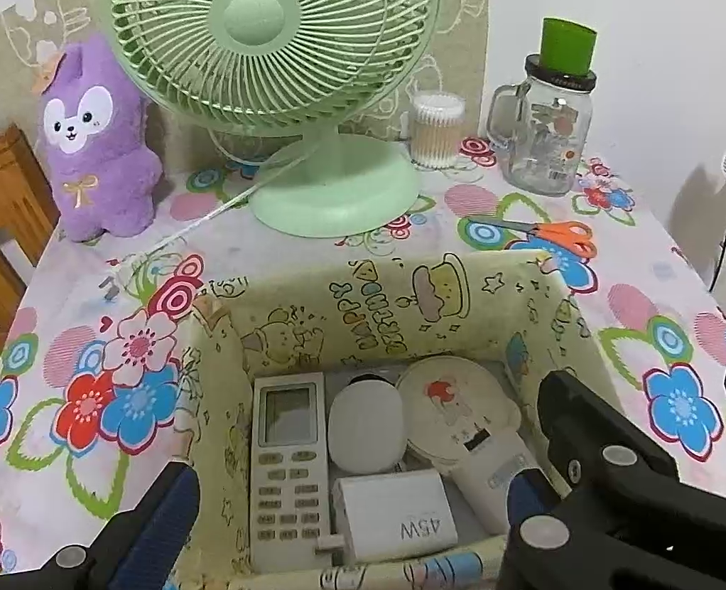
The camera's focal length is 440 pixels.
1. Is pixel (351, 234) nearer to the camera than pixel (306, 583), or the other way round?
pixel (306, 583)
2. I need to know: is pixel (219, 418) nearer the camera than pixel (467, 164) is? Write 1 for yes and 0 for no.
1
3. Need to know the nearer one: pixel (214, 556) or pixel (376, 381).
pixel (214, 556)
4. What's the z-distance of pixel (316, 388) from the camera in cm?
25.5 centimeters
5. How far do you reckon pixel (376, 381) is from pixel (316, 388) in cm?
3.7 centimeters
